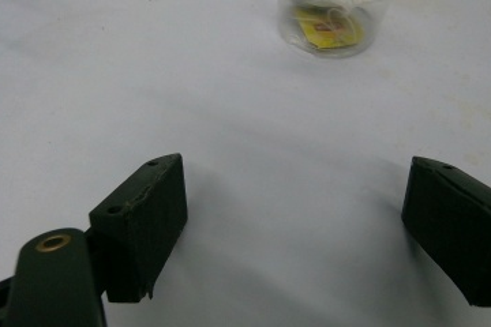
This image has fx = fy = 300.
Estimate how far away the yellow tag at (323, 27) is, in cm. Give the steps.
Actual size ≈ 3.0 cm
Edges: (302, 27), (360, 27)
Size in pixels = 360 − 302 = 58 px
Depth = focal length × actual size ÷ size in pixels = 300 × 3.0 ÷ 58 = 15.5 cm
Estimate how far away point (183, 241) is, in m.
0.098
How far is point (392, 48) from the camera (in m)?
0.142
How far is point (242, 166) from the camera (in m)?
0.112
